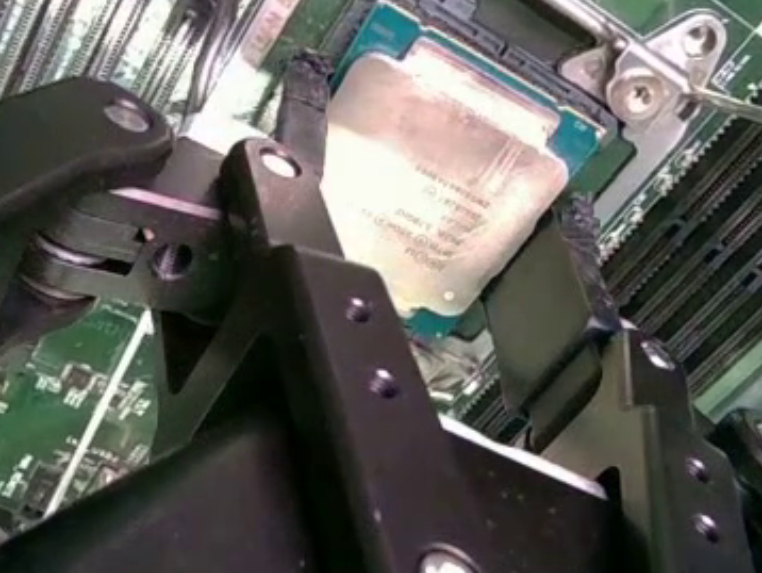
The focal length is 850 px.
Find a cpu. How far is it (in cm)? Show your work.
Location: (437, 214)
Endpoints: (332, 90), (525, 240)
Size in pixels = sqrt((525 - 332)^2 + (240 - 90)^2) = 244 px
Actual size ≈ 4.3 cm
Distance = focal length * actual size / size in pixels = 850 * 4.3 / 244 = 15.0 cm
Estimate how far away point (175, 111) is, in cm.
14.8
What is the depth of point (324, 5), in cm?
13.9
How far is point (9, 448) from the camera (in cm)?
19.4
